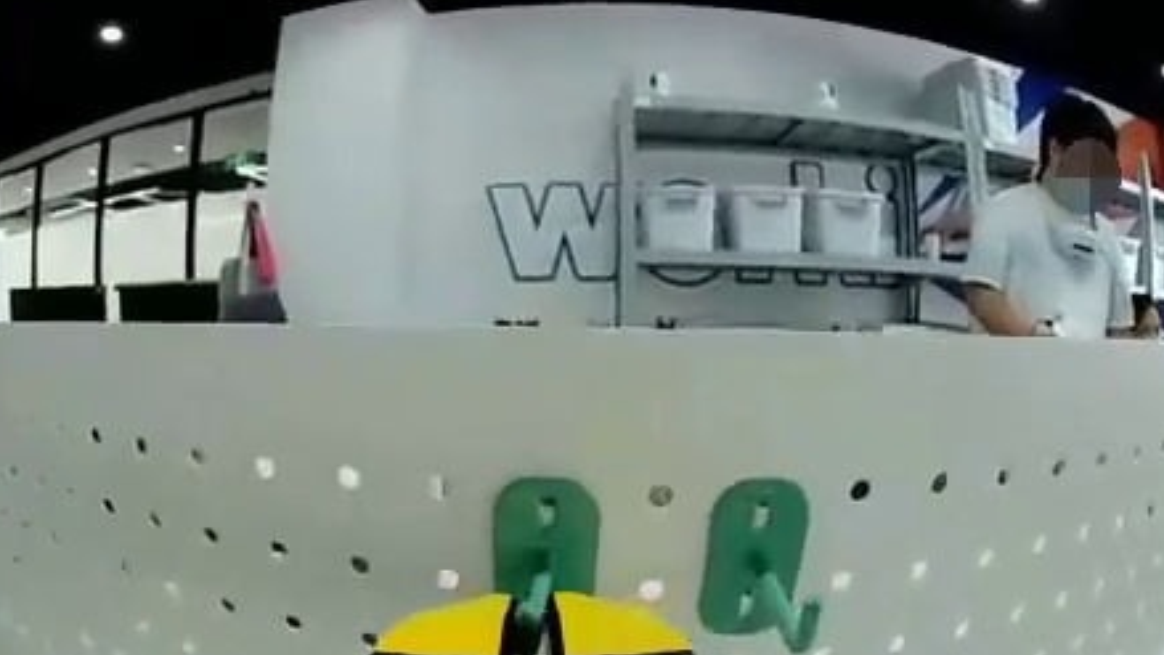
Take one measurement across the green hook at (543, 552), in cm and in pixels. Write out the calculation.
Actual size ≈ 2.5 cm
Edges: (494, 552), (595, 552)
Size in pixels = 595 - 494 = 101 px
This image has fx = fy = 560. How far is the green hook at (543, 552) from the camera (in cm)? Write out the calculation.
Distance from the camera = focal length × actual size / size in pixels = 560 × 2.5 / 101 = 13.9 cm
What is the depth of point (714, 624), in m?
0.126
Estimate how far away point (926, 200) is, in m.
2.271
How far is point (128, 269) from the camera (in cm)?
335.9
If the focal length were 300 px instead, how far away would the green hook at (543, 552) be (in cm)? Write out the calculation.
Distance from the camera = focal length × actual size / size in pixels = 300 × 2.5 / 101 = 7.4 cm
